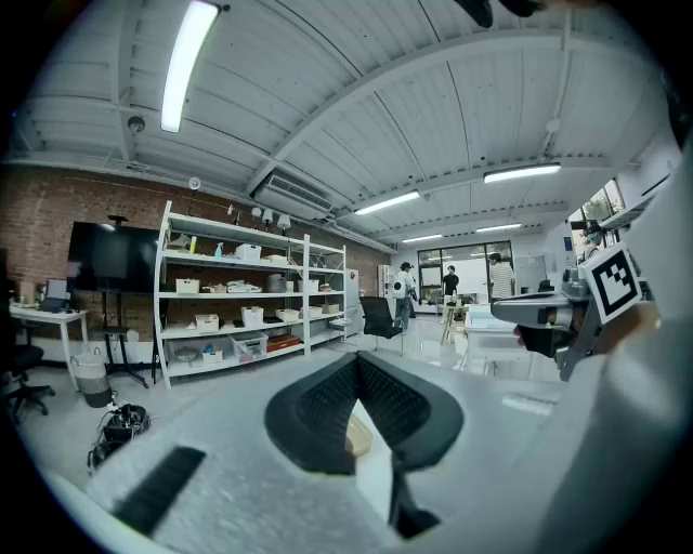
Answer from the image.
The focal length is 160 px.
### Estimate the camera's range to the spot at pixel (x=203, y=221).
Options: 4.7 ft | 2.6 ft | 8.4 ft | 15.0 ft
4.7 ft

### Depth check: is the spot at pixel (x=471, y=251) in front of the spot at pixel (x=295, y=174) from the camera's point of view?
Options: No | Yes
No

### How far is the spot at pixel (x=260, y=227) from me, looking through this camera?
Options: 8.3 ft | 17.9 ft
8.3 ft

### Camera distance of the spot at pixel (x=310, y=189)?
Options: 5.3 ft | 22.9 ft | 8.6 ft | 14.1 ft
8.6 ft

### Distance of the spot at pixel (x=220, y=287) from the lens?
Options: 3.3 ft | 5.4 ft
5.4 ft

